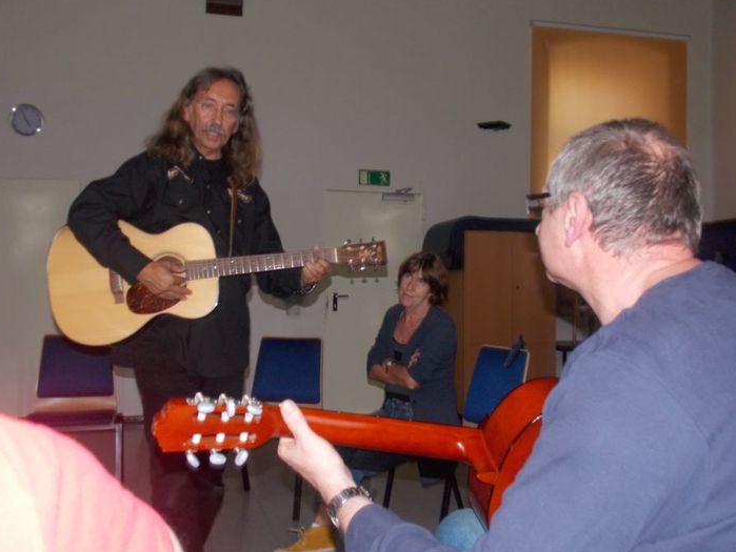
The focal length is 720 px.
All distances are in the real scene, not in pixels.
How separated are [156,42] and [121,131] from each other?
2.97 feet

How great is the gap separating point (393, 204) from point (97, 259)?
17.0ft

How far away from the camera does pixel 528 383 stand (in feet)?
6.23

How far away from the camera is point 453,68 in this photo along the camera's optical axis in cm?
761

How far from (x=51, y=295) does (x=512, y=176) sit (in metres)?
5.69

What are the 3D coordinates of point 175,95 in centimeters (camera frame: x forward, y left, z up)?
(683, 183, 172)

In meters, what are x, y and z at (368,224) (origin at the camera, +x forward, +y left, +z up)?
(7.36, 0.00, 0.53)

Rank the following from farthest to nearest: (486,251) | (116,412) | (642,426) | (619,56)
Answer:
(619,56) > (486,251) > (116,412) > (642,426)

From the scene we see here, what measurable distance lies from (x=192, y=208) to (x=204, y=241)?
4.9 inches

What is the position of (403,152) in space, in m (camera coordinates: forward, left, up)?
(7.46, -0.37, 1.27)

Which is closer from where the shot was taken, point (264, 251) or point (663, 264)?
point (663, 264)

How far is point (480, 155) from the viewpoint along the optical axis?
768 centimetres

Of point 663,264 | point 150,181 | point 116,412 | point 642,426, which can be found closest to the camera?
point 642,426

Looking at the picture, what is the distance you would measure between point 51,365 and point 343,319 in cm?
328

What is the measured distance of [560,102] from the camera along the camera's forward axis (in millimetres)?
7874

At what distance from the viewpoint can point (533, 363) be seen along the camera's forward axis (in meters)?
6.98

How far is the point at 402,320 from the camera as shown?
3.98 m

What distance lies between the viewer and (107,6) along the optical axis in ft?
21.8

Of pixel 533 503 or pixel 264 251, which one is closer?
pixel 533 503

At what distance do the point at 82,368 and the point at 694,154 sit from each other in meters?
6.93

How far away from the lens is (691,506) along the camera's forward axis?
0.90 metres

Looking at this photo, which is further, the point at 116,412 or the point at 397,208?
the point at 397,208

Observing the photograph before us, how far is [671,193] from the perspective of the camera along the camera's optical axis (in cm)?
110
